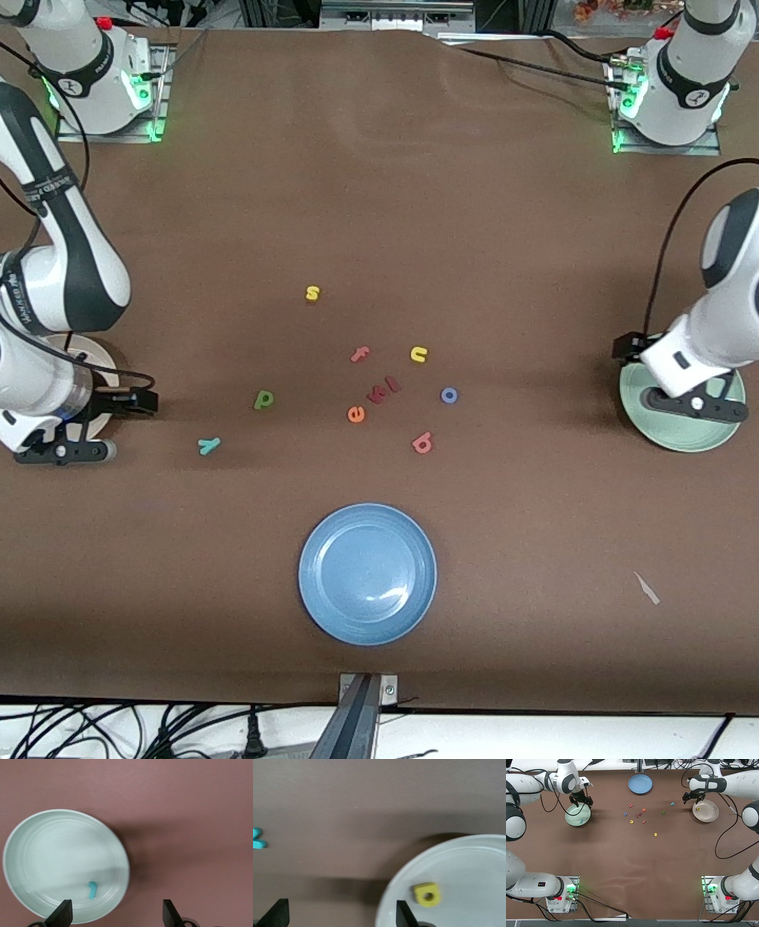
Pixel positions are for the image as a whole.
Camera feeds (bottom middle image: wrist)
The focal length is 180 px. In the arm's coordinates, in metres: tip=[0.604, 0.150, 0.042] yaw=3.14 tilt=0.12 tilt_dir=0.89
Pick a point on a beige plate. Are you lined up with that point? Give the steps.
Beige plate: pixel (468, 860)
Where the gripper would land: (349, 881)
Error right in the image ≈ 0.126 m
Error up in the image ≈ 0.028 m
Image right, in the arm's axes = (cos(yaw), sin(yaw)) = (cos(3.14), sin(3.14)) = (-1.000, 0.002)
Image up, in the arm's axes = (-sin(yaw), cos(yaw)) = (-0.002, -1.000)
Move = error right * image right + error up * image up = 0.126 * (-1.000, 0.002) + 0.028 * (-0.002, -1.000) = (-0.126, -0.028) m
Target = tip + move = (0.604, 0.150) + (-0.126, -0.028) = (0.478, 0.122) m
Distance to move = sqrt((-0.126)^2 + (-0.028)^2) = 0.129 m
Lined up (within 0.02 m)? 0.129 >= 0.02, so no
